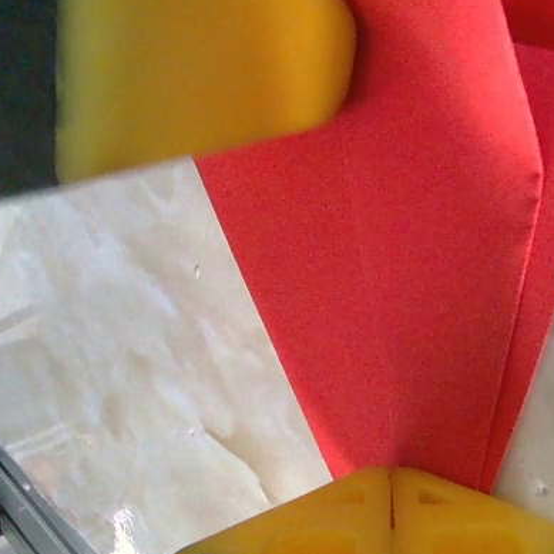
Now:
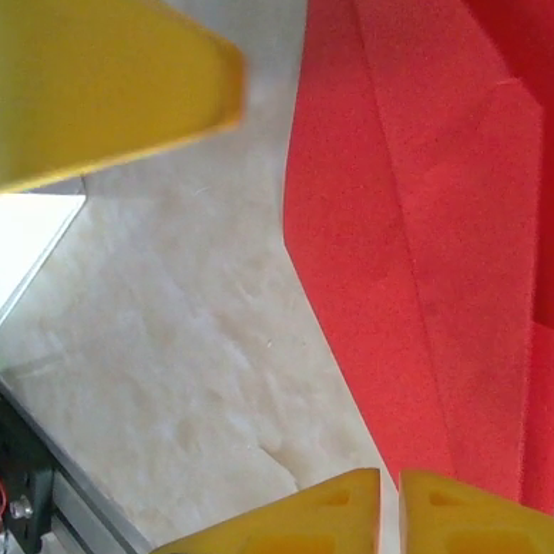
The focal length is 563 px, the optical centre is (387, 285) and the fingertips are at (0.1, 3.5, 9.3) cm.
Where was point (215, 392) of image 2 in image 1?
[138, 353]
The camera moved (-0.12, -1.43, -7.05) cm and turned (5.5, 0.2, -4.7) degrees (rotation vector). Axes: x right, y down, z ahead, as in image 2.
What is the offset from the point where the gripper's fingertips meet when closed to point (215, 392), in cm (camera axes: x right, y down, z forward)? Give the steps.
In image 1: (138, 353)
Lens distortion: small
Without the rotation = (138, 353) rotated by (-5.5, -0.2, 4.7) degrees = (125, 388)
Parallax in x = 125 - 215 = -90 px
Pixels from centre = 125 - 387 = -262 px
Depth = (focal length * move right - pixels from centre * move ahead) / parallax = (563 * (-0.12) - (-262) * (-7.05)) / (-90) = (-67.56 - 1847.1) / (-90) = -1914.66 / (-90) = 21.3 cm
Right of the camera = (x - centre x) * depth / focal length = (215 - 387) * 21.3 / 563 = -6.5 cm
Down from the camera = (y - centre y) * depth / focal length = (392 - 285) * 21.3 / 563 = 4.0 cm
Offset = (right, down, depth) - fingertips = (-6.5, 4.0, 21.3) - (0.1, 3.5, 9.3) = (-6.6, 0.5, 12.0) cm
Is that point where the fingertips would close? no
